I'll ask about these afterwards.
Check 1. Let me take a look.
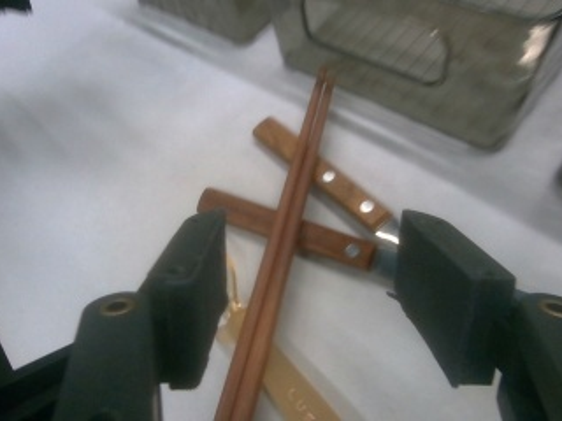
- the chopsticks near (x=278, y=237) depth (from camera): 18 centimetres.
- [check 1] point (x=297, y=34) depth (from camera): 22 centimetres.
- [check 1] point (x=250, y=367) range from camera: 15 centimetres.
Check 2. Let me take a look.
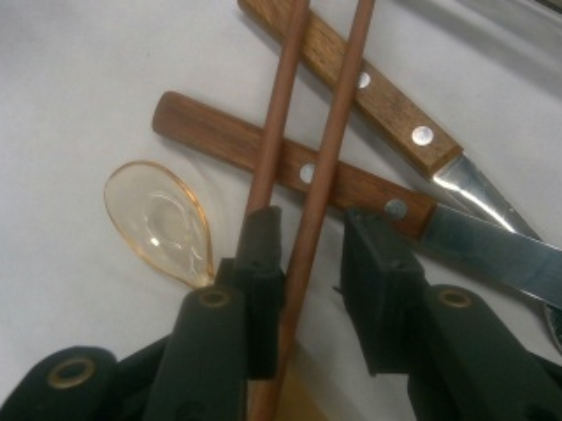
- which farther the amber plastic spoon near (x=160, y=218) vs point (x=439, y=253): The amber plastic spoon near (x=160, y=218).
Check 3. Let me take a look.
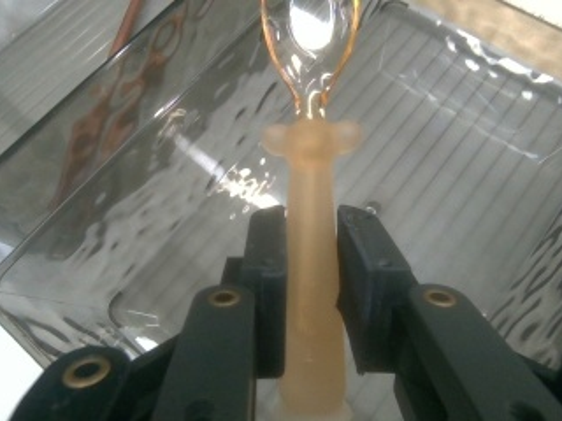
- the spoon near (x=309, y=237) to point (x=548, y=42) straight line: 21 centimetres.
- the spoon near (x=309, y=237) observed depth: 8 centimetres.
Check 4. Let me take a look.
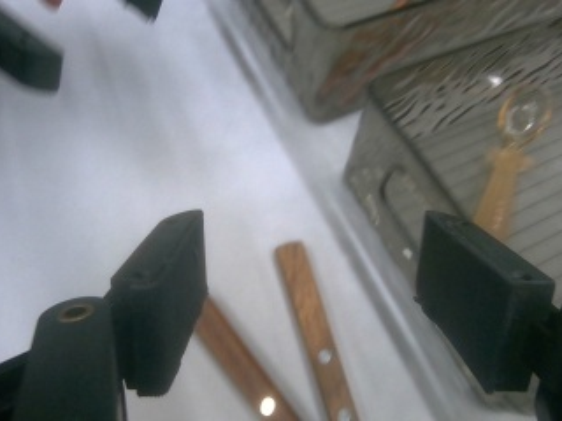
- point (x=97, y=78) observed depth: 26 centimetres.
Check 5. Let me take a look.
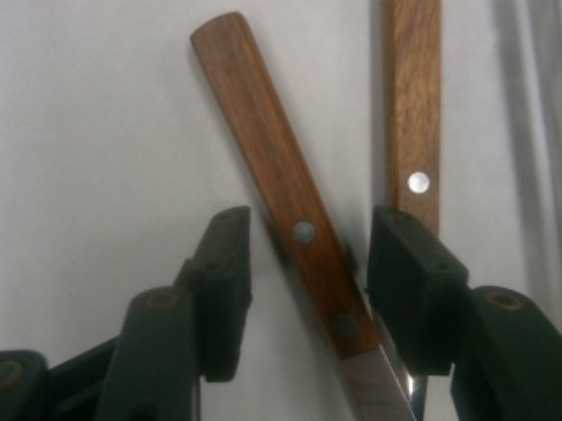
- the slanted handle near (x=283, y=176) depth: 10 centimetres.
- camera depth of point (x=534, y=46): 12 centimetres.
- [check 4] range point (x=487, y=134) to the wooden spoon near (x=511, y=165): 3 centimetres.
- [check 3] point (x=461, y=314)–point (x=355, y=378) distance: 12 centimetres.
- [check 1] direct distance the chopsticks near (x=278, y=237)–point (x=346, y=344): 6 centimetres.
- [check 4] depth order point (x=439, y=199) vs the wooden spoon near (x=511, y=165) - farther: The wooden spoon near (x=511, y=165).
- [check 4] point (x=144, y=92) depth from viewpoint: 26 centimetres.
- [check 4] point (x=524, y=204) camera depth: 23 centimetres.
